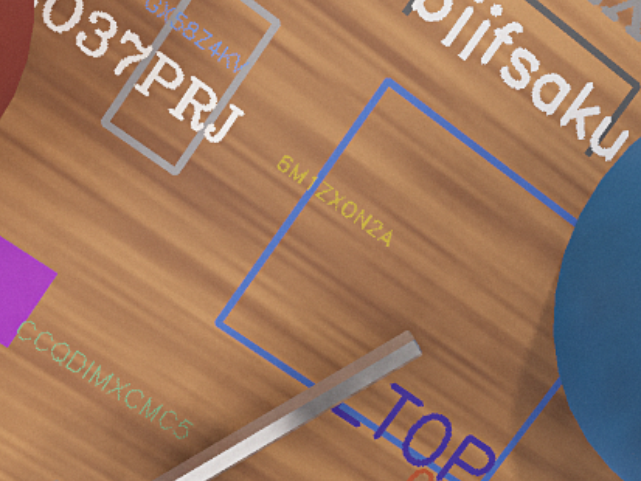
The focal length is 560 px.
<question>Distance of point (570,163) relative to point (522,384)?
Options: 5 cm | 9 cm</question>
<answer>5 cm</answer>
<question>Q: distance between point (171,183) and point (514,435)?
Options: 9 cm | 4 cm</question>
<answer>9 cm</answer>
<question>Work out how far point (295,112) is from the camera's viewpoint.
Options: 4 cm | 20 cm | 6 cm | 11 cm</question>
<answer>11 cm</answer>
<question>please estimate depth for point (185,449)
Options: 6 cm | 4 cm | 12 cm | 8 cm</question>
<answer>12 cm</answer>
<question>Give the 3D distance separating point (295,112) and point (185,449).
Options: 4 cm | 7 cm</question>
<answer>7 cm</answer>
<question>Is point (514,435) at less than 25 cm from the camera?
Options: Yes | No</question>
<answer>Yes</answer>
